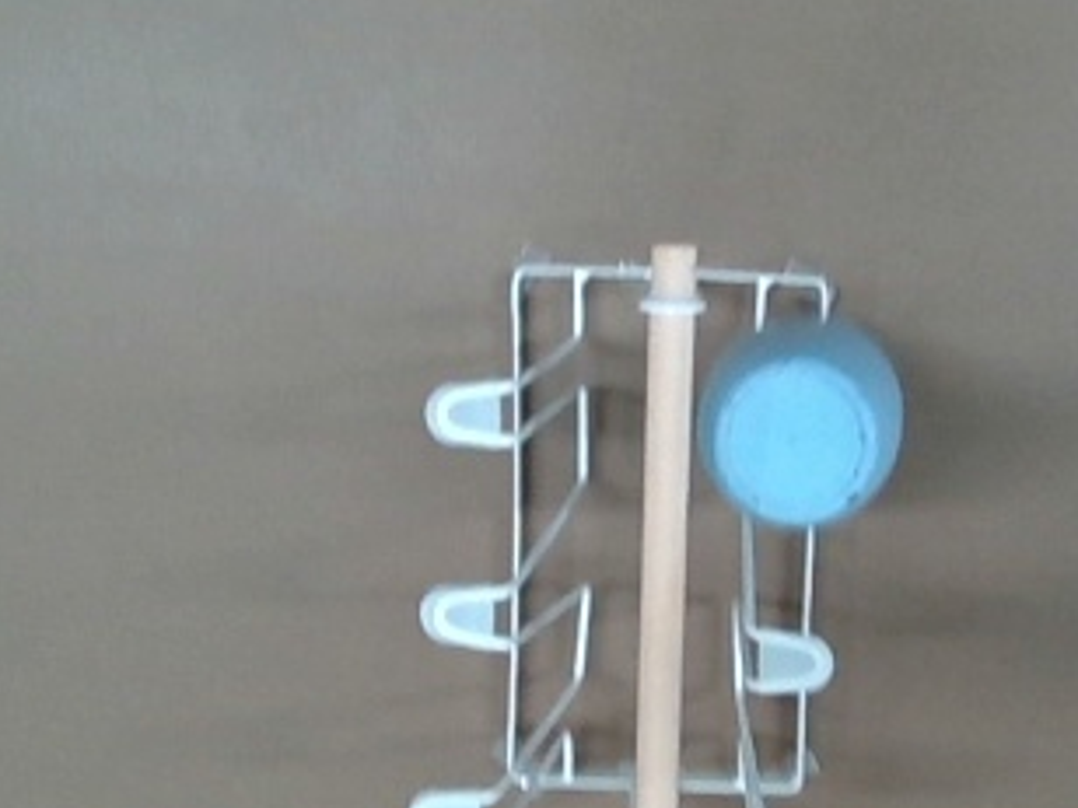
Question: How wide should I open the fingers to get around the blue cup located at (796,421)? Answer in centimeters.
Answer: Close to 6.6 centimeters.

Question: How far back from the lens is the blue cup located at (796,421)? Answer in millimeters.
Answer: About 427 millimeters from the camera.

